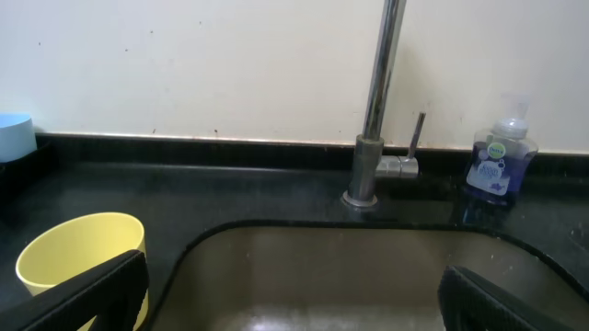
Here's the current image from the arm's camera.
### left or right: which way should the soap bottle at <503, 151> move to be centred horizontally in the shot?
left

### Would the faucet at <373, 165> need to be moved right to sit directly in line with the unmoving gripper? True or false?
False

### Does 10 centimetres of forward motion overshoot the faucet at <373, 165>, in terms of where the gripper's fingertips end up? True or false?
False

